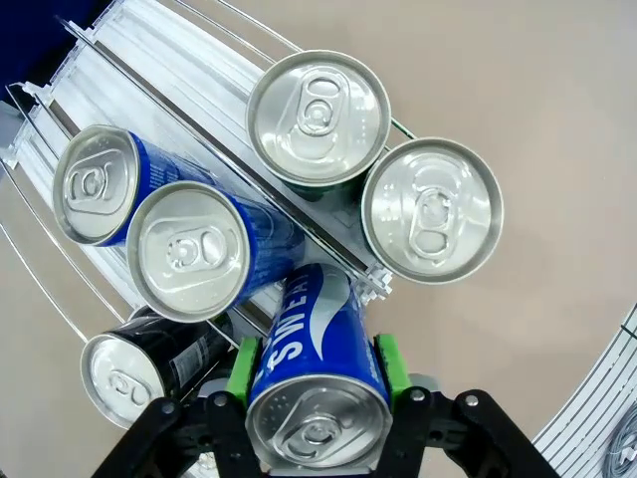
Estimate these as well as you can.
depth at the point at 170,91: 26.3 centimetres
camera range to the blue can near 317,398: 10.0 centimetres
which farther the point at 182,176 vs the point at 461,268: The point at 182,176
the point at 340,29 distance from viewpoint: 26.0 centimetres
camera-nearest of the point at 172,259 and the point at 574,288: The point at 172,259
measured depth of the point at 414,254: 12.2 centimetres
